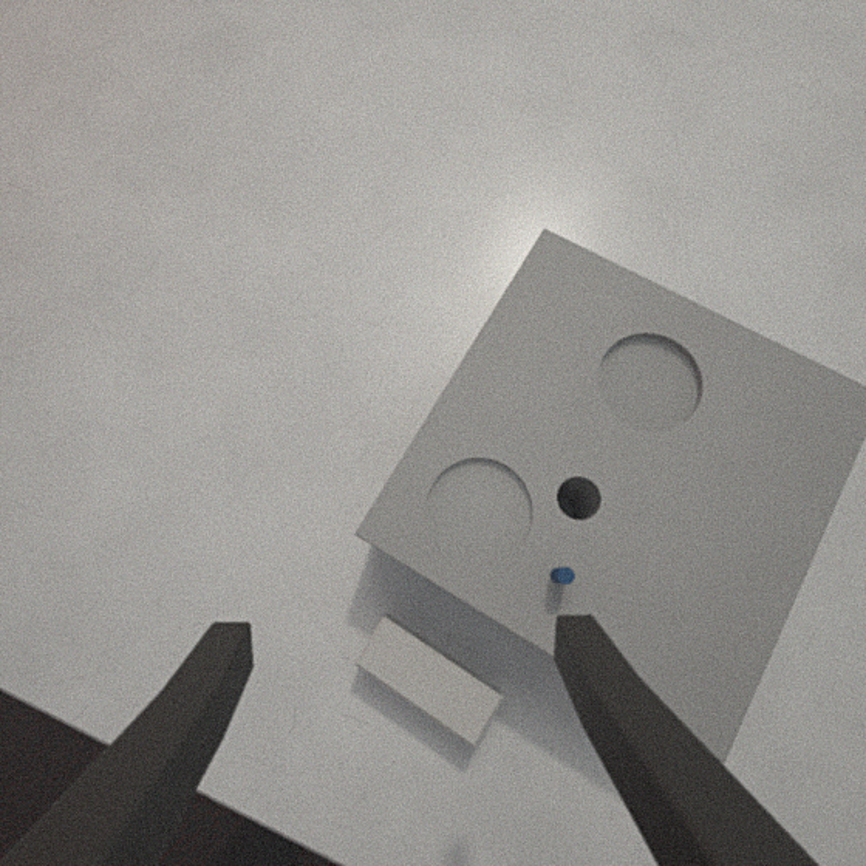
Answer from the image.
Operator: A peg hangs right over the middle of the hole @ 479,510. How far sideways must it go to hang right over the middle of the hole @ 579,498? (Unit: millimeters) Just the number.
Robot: 40
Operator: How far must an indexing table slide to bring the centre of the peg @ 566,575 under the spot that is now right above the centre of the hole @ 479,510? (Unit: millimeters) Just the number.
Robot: 39
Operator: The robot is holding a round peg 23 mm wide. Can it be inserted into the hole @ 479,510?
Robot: Yes
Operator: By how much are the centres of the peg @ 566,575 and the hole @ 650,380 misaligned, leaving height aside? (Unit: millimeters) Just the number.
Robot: 88
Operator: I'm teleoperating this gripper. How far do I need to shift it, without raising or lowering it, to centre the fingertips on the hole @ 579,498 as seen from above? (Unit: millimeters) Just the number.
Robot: 76
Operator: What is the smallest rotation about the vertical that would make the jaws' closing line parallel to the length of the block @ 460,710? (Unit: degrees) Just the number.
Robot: 33
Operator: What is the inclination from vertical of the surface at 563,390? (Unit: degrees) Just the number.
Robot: 90
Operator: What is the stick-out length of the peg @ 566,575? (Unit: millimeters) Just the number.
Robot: 16
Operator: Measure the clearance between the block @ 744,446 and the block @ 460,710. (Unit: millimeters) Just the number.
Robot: 24
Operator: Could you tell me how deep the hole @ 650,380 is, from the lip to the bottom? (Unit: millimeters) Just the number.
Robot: 5
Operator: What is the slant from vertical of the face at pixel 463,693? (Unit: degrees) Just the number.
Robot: 90
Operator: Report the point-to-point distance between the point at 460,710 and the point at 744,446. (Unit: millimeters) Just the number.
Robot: 157
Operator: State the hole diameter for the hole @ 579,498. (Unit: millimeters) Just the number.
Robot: 17
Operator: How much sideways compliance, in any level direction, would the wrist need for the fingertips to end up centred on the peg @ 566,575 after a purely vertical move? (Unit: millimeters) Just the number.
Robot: 54
